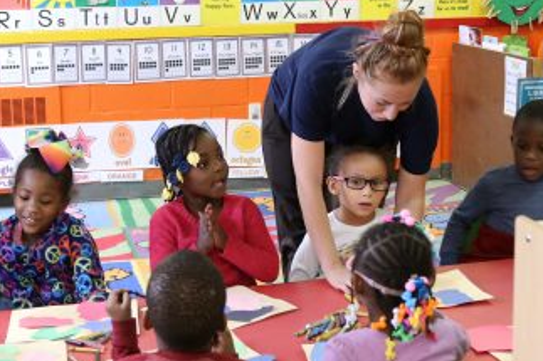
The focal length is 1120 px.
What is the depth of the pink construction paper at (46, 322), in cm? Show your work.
Edge pixels: (19, 323), (73, 321)
Real span ≈ 12.4 cm
Span in the image = √((73 - 19)² + (323 - 321)²) = 54 px
Depth = focal length · real span / span in the image = 1120 · 12.4 / 54 = 257.2 cm
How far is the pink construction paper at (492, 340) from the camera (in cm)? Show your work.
Edge pixels: (469, 340), (512, 337)
Real span ≈ 9.4 cm
Span in the image = √((512 - 469)² + (340 - 337)²) = 43 px
Depth = focal length · real span / span in the image = 1120 · 9.4 / 43 = 244.8 cm
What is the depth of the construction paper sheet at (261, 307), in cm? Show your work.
Edge pixels: (228, 325), (295, 305)
Real span ≈ 16.5 cm
Span in the image = √((295 - 228)² + (325 - 305)²) = 70 px
Depth = focal length · real span / span in the image = 1120 · 16.5 / 70 = 264.0 cm
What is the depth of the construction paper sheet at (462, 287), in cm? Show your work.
Edge pixels: (439, 305), (493, 295)
Real span ≈ 13.2 cm
Span in the image = √((493 - 439)² + (305 - 295)²) = 55 px
Depth = focal length · real span / span in the image = 1120 · 13.2 / 55 = 268.8 cm
